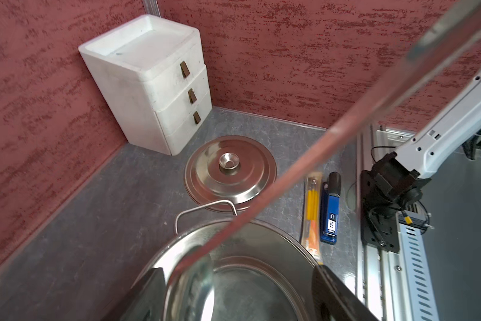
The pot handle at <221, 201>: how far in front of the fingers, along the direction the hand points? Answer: 354 millimetres.
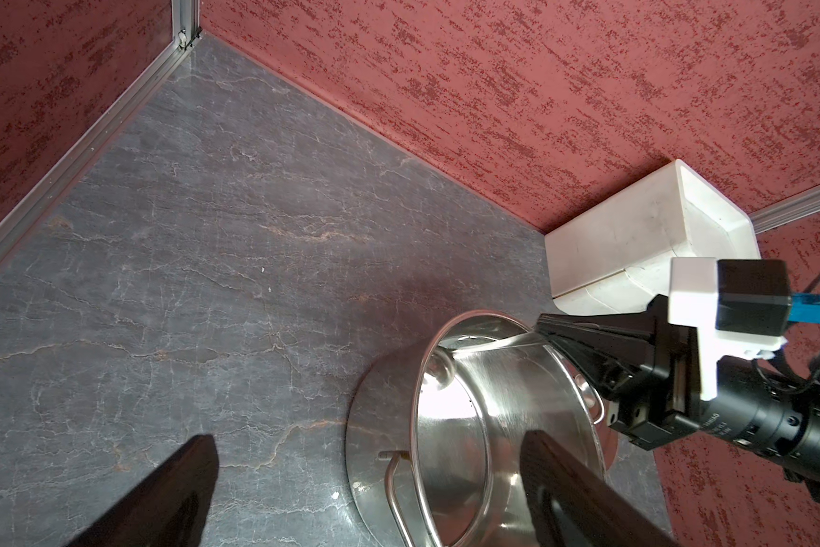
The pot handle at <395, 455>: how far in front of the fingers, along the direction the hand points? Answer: 117 millimetres.
